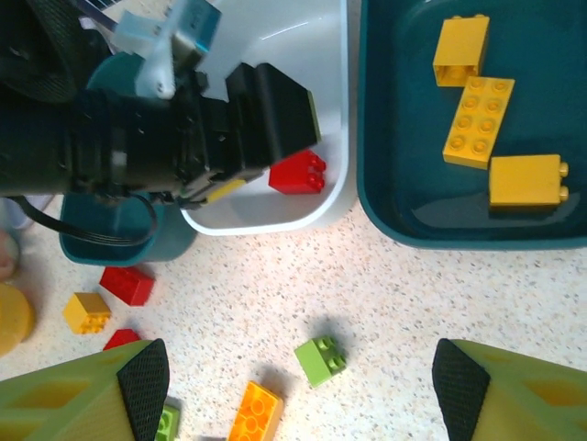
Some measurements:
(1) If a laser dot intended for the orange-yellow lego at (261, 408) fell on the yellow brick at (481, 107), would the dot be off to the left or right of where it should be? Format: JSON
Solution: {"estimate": "right"}
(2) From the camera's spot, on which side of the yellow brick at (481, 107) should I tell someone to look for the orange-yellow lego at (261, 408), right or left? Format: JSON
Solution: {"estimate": "left"}
